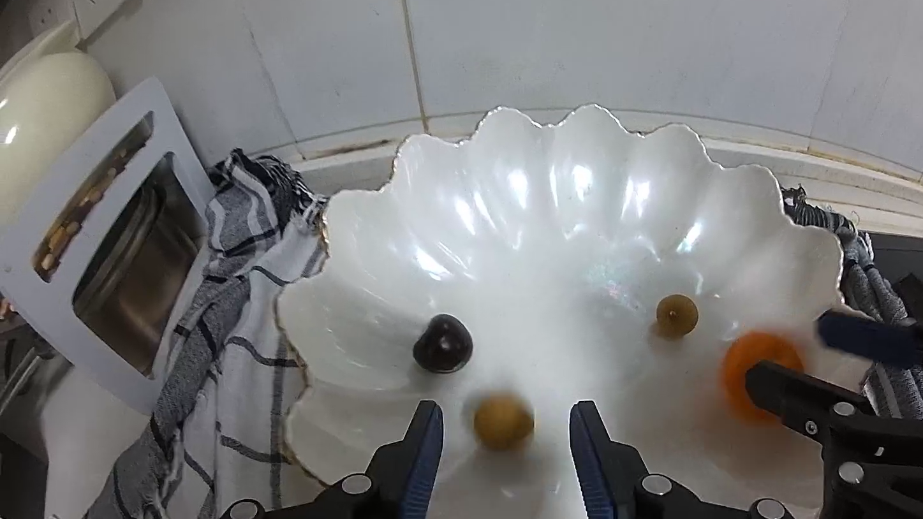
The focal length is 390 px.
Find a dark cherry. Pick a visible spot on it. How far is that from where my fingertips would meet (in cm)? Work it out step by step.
Where the fingertips would meet: pixel (504, 413), depth ~ 13.1 cm
Dark cherry: pixel (444, 349), depth ~ 18.4 cm
Forward = object depth - fingertip depth = 18.4 - 13.1 = 5.3 cm
Right of the fingertips ~ -2.9 cm
Down from the fingertips ~ -1.7 cm
Total distance = sqrt(forward**2 + right**2 + down**2) = sqrt(5.3**2 + (-2.9)**2 + (-1.7)**2) = 6.3 cm
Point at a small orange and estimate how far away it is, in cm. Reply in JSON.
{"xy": [763, 349], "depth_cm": 14.6}
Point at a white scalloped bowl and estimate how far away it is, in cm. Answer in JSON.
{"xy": [550, 236], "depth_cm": 24.4}
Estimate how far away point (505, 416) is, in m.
0.17
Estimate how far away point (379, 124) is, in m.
0.26
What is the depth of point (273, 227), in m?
0.24
